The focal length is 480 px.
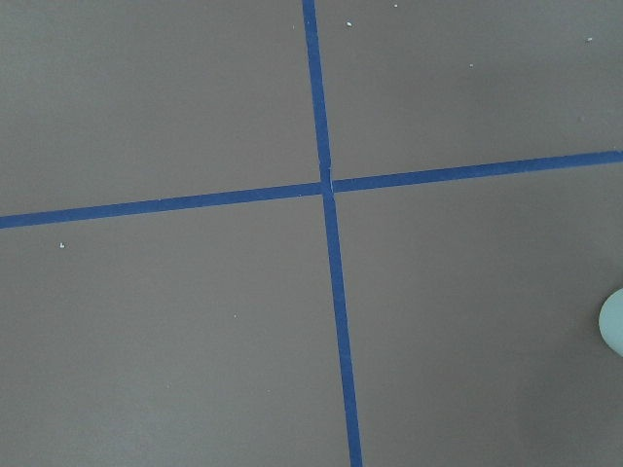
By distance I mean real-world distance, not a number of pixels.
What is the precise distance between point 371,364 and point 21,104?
345 millimetres

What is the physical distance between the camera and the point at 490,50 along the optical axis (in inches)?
14.47

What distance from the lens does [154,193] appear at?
14.77 inches

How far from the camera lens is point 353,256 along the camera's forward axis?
37.4 centimetres

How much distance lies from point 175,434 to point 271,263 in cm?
15.9

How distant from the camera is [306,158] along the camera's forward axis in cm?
37.2

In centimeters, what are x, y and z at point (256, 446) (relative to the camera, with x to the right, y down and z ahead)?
(-7.7, 17.0, 38.0)

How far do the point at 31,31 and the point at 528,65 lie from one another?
0.39 m

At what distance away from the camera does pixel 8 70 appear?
0.37 meters

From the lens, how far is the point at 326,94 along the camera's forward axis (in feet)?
1.22

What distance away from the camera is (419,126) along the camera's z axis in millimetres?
371

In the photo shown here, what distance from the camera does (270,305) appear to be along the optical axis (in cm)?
37.7

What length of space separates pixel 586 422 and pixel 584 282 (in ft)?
0.37

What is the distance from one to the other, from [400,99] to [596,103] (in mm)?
152

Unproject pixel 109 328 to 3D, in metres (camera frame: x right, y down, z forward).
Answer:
(-0.195, 0.076, 0.379)

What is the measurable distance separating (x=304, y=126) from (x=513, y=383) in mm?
261

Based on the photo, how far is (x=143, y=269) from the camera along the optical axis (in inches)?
14.84

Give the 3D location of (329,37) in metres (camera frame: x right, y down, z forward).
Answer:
(-0.018, -0.152, 0.369)
